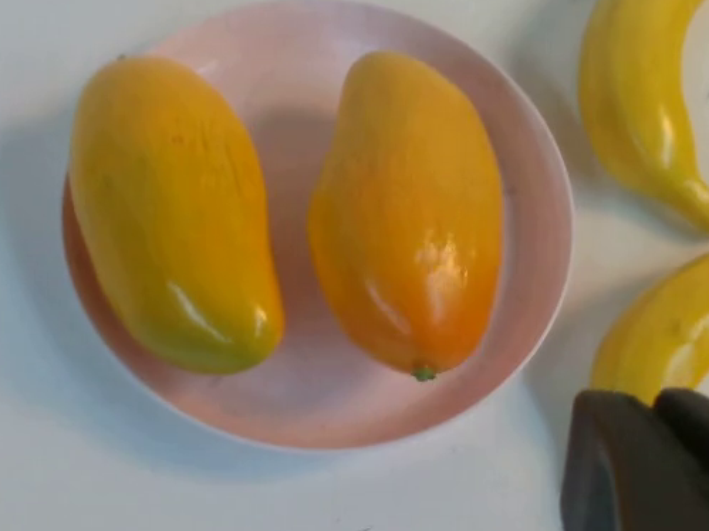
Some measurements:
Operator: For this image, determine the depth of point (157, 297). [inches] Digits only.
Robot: 10.2
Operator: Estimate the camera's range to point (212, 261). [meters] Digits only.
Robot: 0.260
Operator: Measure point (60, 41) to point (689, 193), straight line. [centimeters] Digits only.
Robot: 25.7
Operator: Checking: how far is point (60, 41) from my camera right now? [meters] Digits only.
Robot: 0.360
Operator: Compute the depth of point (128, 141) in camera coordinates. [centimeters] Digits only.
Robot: 26.9
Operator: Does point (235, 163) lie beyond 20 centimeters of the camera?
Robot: Yes
